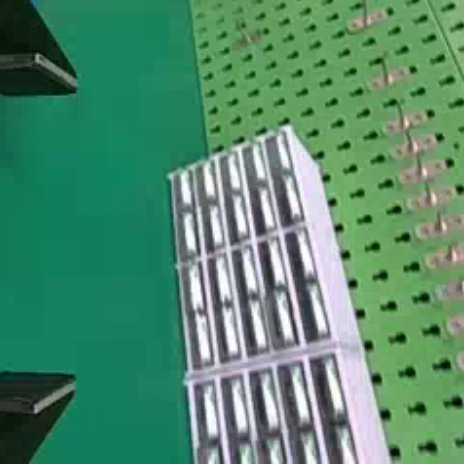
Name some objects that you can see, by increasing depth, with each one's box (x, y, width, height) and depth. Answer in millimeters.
white compartment box: [170, 127, 220, 337]; 528 mm
metal pegboard hook: [234, 8, 29, 41]; 944 mm

